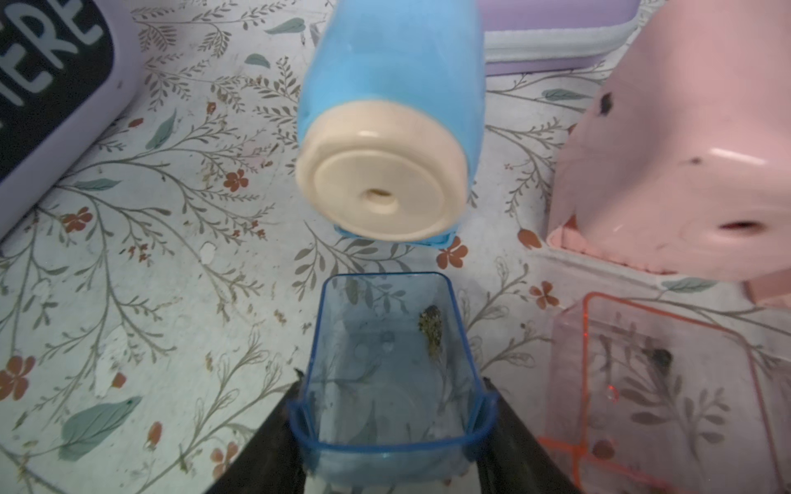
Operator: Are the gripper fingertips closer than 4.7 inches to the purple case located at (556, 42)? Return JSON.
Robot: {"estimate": false}
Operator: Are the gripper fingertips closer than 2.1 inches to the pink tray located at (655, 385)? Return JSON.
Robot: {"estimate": false}
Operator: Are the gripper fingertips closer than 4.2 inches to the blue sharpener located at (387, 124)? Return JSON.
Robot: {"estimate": true}
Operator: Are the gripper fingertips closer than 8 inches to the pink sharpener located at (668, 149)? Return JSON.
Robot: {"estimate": true}
